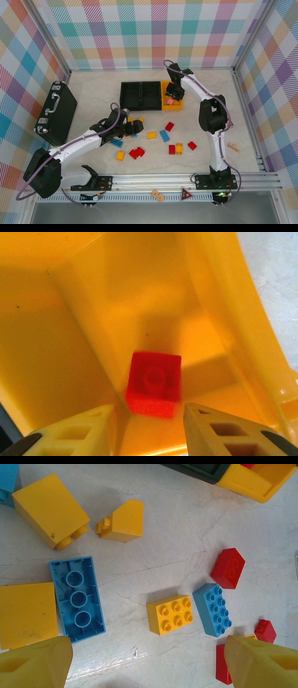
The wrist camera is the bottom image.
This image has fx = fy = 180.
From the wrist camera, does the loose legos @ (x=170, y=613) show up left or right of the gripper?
Right.
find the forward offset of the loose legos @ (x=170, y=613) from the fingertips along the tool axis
8.8 cm.
